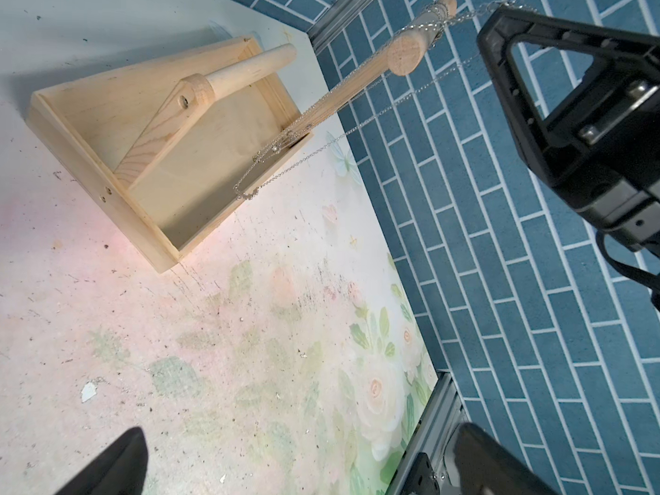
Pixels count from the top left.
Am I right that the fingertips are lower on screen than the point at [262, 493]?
no
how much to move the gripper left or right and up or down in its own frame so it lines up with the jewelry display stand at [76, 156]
0.174m to the left, 0.039m up
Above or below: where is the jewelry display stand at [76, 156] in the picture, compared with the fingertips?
above
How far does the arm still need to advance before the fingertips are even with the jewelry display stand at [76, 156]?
0.187m
